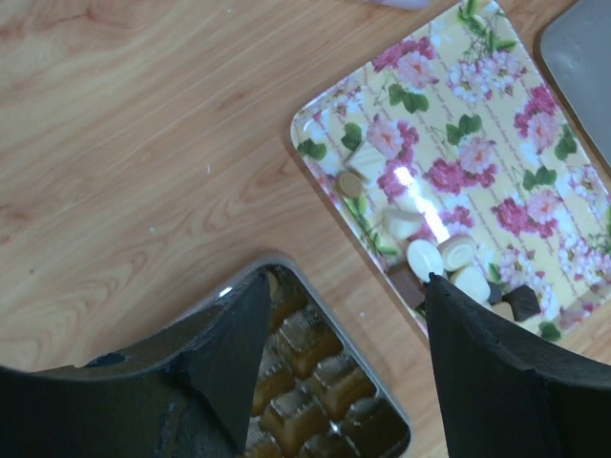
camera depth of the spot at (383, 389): 29.8 centimeters
